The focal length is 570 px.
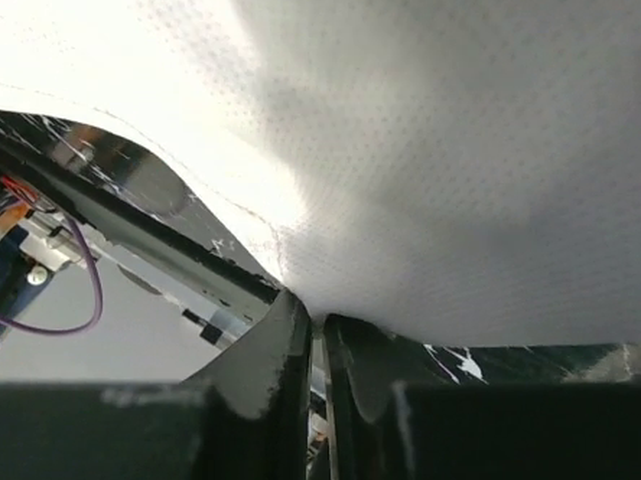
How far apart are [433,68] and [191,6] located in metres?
0.032

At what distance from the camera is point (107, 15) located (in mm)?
83

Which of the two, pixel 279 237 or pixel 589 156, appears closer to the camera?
pixel 589 156

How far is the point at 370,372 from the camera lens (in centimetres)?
8.3

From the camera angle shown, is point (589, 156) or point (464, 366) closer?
point (589, 156)

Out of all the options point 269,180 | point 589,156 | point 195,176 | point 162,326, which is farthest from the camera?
point 162,326

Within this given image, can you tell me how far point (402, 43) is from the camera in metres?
0.062

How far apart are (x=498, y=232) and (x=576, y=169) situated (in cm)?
1.8

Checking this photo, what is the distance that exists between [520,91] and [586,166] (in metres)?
0.012

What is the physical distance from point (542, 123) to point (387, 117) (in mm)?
19

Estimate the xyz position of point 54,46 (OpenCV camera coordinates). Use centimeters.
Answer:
(-4.9, -3.6, 10.2)

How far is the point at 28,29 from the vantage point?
0.324 feet

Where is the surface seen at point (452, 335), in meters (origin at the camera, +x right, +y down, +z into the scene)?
(0.027, 0.019, 0.114)

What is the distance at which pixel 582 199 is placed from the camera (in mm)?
67

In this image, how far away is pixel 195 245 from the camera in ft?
0.902

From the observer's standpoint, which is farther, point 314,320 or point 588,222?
point 314,320

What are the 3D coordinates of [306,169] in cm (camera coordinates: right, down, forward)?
(-0.2, -1.2, 9.2)

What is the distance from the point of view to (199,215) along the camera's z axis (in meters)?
0.189

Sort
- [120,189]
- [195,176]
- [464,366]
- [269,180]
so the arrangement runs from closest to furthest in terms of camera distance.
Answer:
[269,180]
[195,176]
[464,366]
[120,189]

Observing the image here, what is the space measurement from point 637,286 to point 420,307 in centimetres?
4.4

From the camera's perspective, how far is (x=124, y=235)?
360 millimetres

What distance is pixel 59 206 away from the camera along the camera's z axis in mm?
394

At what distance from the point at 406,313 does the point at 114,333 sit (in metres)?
1.662
